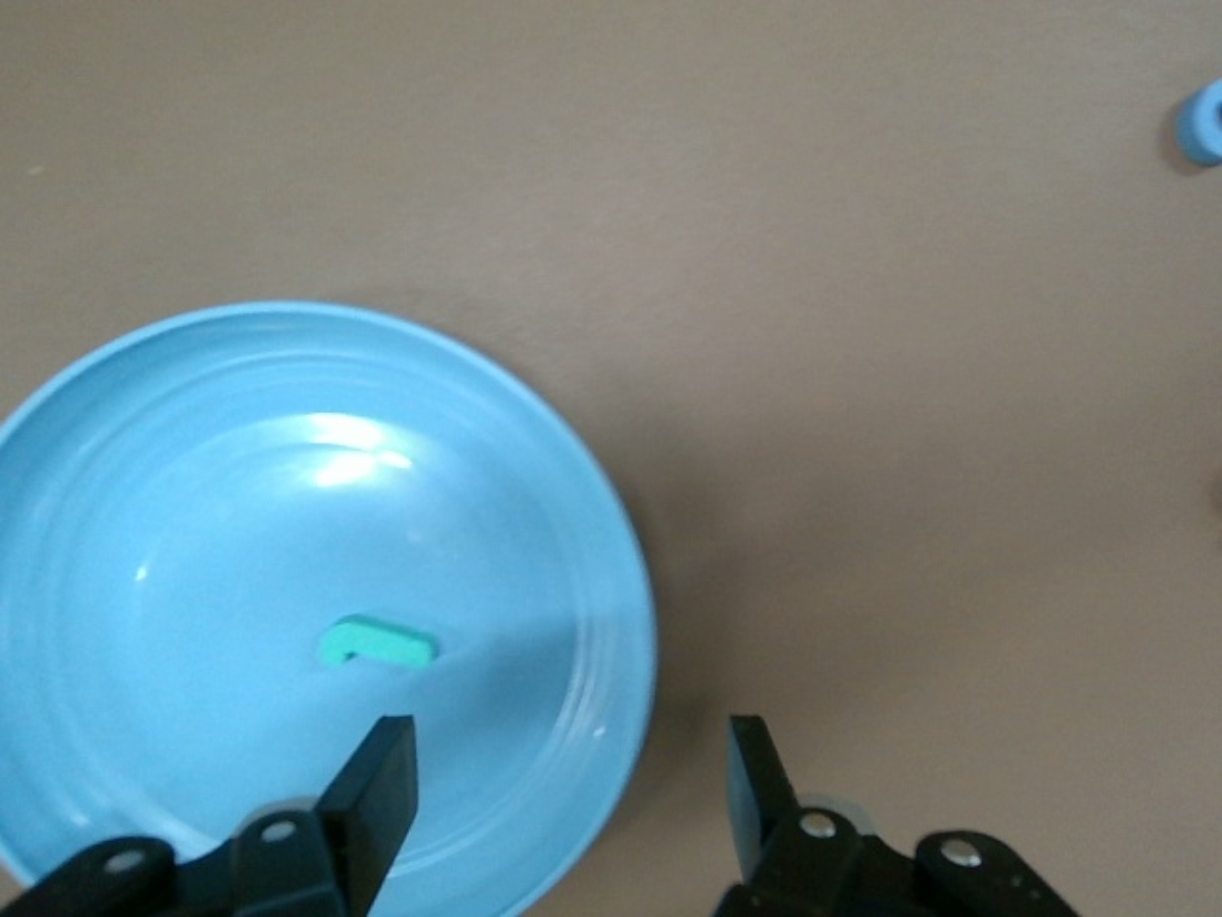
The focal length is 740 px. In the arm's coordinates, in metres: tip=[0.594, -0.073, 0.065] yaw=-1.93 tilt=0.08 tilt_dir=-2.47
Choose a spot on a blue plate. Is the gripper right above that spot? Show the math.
Blue plate: pixel (174, 440)
Spot straight below the gripper: (570, 645)
Gap right in the image ≈ -0.113 m
Gap up in the image ≈ 0.065 m
Image right, in the arm's axes = (cos(yaw), sin(yaw)) = (cos(-1.93), sin(-1.93)) = (-0.352, -0.936)
Image up, in the arm's axes = (-sin(yaw), cos(yaw)) = (0.936, -0.352)
Move = gap right * image right + gap up * image up = -0.113 * (-0.352, -0.936) + 0.065 * (0.936, -0.352) = (0.101, 0.083) m
Target = tip + move = (0.594, -0.073) + (0.101, 0.083) = (0.695, 0.010) m
Length of the move = sqrt(0.101^2 + 0.083^2) = 0.131 m
Lined up (within 0.02 m)? 0.131 >= 0.02, so no
